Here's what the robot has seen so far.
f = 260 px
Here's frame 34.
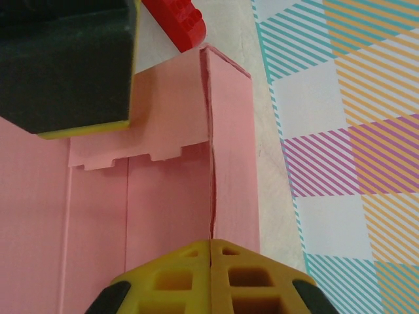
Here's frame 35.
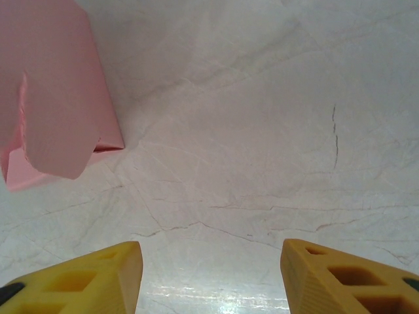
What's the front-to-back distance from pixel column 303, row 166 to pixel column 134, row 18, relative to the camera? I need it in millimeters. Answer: approximately 51 mm
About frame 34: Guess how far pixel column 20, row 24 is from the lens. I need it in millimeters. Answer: approximately 66 mm
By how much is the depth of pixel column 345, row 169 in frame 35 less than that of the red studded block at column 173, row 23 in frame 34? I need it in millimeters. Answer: 41 mm
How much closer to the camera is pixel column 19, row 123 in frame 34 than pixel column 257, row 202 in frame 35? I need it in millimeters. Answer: 113 mm
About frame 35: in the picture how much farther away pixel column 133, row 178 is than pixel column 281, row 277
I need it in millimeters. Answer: approximately 45 mm
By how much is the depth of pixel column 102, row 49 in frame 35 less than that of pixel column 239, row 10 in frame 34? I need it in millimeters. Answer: 73 mm
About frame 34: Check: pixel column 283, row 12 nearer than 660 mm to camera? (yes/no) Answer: yes
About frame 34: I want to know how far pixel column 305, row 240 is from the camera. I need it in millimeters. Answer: approximately 385 mm
